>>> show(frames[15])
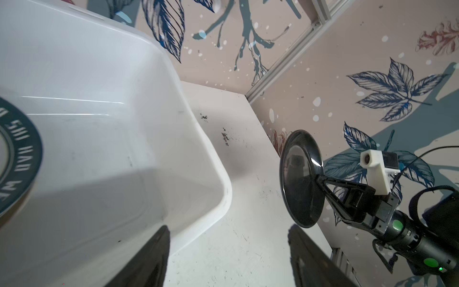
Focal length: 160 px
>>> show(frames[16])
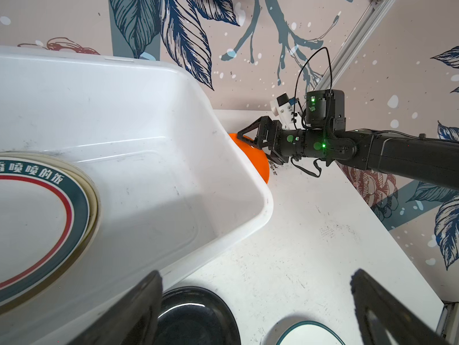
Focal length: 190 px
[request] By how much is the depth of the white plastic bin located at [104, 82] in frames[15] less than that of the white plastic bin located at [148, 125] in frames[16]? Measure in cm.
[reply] 9.2 cm
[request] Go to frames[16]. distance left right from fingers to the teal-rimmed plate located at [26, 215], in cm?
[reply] 29.3 cm to the left
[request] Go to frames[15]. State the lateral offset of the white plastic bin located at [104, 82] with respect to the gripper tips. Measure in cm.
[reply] 22.7 cm to the left
